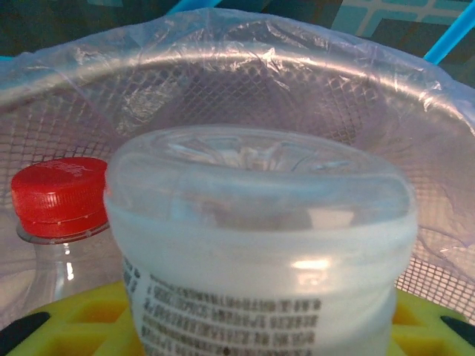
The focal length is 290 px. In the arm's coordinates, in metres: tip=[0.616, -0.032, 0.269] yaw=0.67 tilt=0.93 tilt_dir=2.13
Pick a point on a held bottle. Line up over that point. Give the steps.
Held bottle: pixel (259, 244)
Spot straight below the gripper: (241, 283)
Offset right in the picture ≈ -0.003 m
Offset up in the picture ≈ 0.003 m
Picture right, in the arm's axes = (cos(yaw), sin(yaw)) = (cos(0.67), sin(0.67)) = (0.784, 0.621)
Picture up, in the arm's axes = (-sin(yaw), cos(yaw)) = (-0.621, 0.784)
Move = offset right × picture right + offset up × picture up = -0.003 × (0.784, 0.621) + 0.003 × (-0.621, 0.784) = (-0.004, 0.000) m
Goal = tip + move = (0.616, -0.032) + (-0.004, 0.000) = (0.612, -0.032) m
Length of the move = √((-0.004)² + 0.000²) = 0.004 m
Lined up before the move (within 0.02 m)? 0.004 < 0.02, so yes
